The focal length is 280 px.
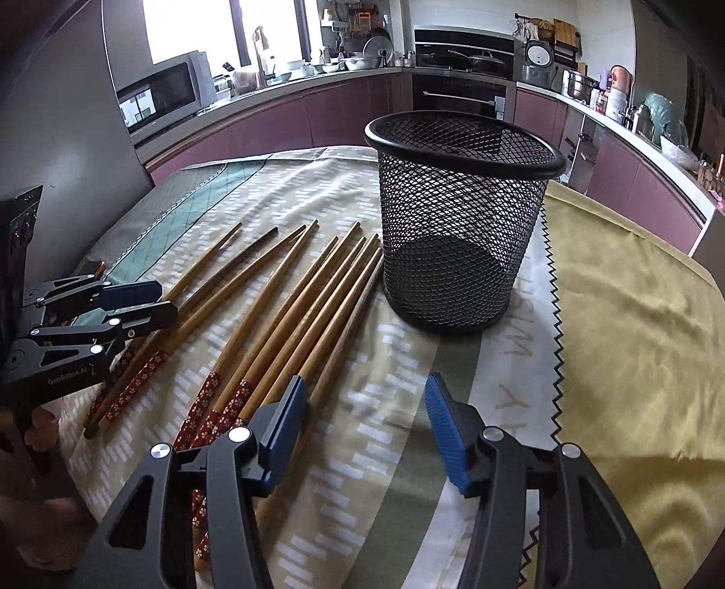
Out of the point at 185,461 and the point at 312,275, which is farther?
the point at 312,275

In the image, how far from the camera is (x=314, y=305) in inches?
6.42

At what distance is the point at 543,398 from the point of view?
117 millimetres

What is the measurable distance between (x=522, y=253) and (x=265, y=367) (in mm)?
143

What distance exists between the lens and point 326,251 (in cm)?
19.4

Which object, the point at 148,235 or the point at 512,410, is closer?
the point at 512,410

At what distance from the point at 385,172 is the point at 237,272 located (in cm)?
14.2

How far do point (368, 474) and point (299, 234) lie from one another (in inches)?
7.14

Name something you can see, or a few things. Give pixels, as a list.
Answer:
- black mesh holder [462, 227]
- tablecloth [635, 317]

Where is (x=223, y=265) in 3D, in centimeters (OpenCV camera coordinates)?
(-11.4, -4.0, 20.3)

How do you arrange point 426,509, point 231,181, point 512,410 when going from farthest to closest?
1. point 231,181
2. point 512,410
3. point 426,509

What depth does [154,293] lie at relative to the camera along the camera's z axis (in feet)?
0.585

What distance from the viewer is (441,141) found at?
12.9 cm

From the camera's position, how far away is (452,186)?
8.4 cm

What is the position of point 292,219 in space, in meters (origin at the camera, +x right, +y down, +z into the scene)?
(-0.063, -0.083, 0.230)

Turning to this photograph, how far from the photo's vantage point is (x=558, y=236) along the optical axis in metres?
0.194

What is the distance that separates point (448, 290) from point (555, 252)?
0.437 ft

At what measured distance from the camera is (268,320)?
16.4 cm
